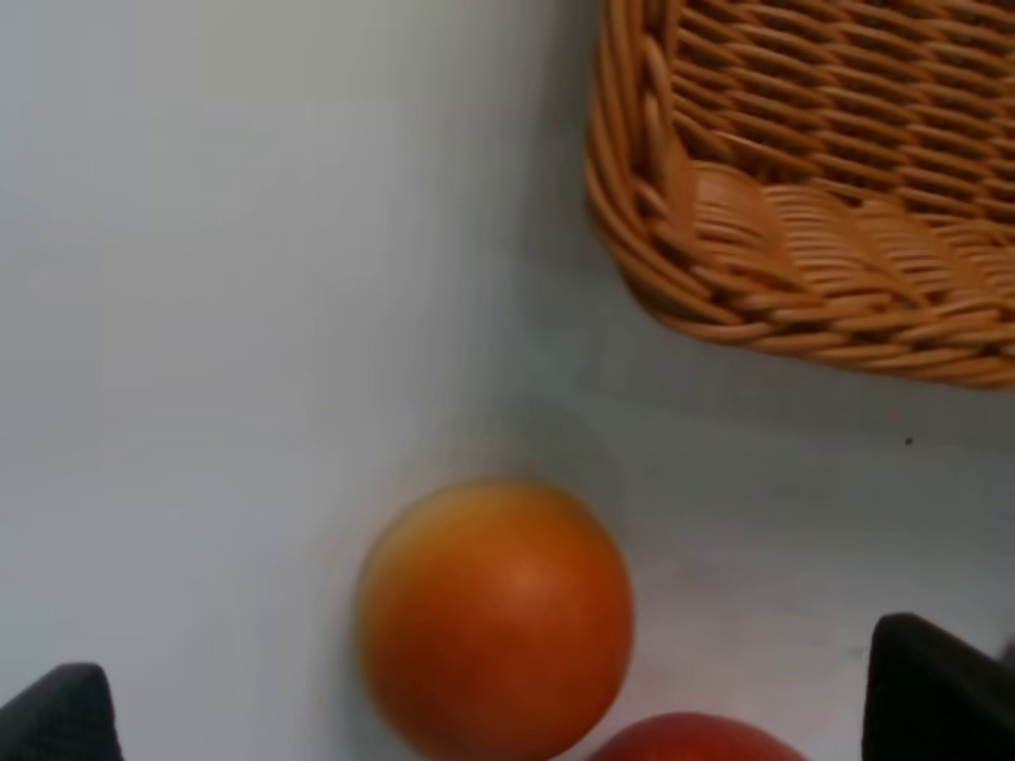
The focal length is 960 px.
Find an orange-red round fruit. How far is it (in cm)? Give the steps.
Position in the image: (498, 611)
Edges: (359, 621), (631, 621)
Span in pixels = 631 − 359 = 272 px
Physical span ≈ 6.4 cm
Distance = focal length × physical span / span in pixels = 960 × 6.4 / 272 = 22.6 cm
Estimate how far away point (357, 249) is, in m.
0.229
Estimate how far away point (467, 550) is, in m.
0.213
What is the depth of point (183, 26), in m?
0.210
